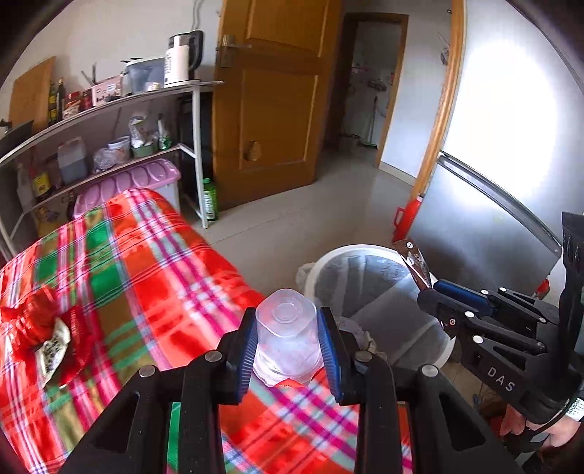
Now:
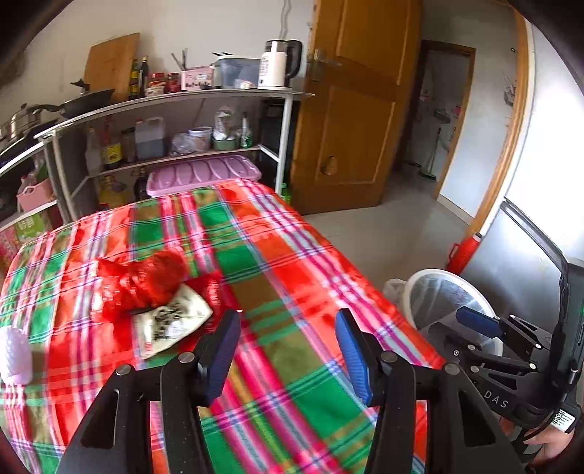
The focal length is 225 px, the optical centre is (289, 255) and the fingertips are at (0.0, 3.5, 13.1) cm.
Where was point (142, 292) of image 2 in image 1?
[29, 331]
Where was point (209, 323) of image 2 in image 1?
[74, 353]
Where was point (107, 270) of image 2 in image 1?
[6, 316]
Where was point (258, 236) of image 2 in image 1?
[128, 250]
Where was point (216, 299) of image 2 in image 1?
[74, 329]
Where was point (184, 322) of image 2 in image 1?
[59, 353]
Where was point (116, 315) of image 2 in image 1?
[24, 353]
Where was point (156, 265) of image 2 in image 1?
[33, 304]
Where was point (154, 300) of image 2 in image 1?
[39, 337]
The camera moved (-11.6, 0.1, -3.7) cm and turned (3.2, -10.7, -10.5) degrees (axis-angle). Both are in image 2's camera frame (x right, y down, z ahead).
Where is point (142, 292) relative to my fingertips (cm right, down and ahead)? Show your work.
In image 1: (29, 331)
Lens distortion: too large to triangulate
Estimated depth ≈ 17.4 cm
Right of the camera ≈ -13.6 cm
Down from the camera ≈ 3.4 cm
Offset = (right, down, depth) − fingertips = (-13.6, 3.4, 17.4) − (0.0, 3.5, 13.1) = (-13.6, -0.1, 4.3) cm
If I closed now, would that point be between the fingertips? no
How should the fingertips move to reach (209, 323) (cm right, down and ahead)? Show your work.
In image 1: (74, 353)
Lens distortion: too large to triangulate
Estimated depth ≈ 18.6 cm
Right of the camera ≈ -7.2 cm
Down from the camera ≈ 6.2 cm
Offset = (right, down, depth) − fingertips = (-7.2, 6.2, 18.6) − (0.0, 3.5, 13.1) = (-7.2, 2.7, 5.5) cm
If I closed now, would that point be between the fingertips? no
